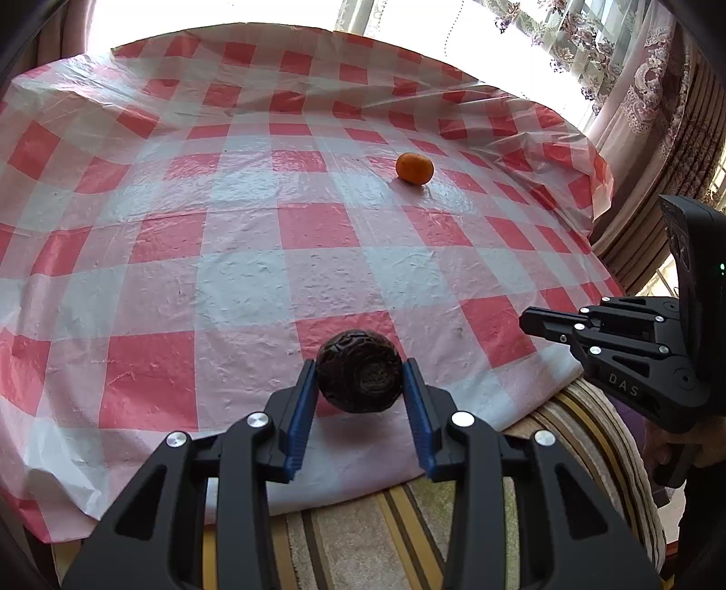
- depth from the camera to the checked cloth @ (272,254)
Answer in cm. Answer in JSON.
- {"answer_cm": 17.8}
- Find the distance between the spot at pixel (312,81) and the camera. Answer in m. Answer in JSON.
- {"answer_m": 0.386}
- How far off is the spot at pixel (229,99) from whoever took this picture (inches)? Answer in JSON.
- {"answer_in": 12.8}
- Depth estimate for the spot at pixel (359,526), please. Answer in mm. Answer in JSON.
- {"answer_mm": 93}
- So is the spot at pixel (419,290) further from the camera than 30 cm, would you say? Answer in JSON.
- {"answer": false}
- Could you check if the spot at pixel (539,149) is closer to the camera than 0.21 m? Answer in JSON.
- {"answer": false}
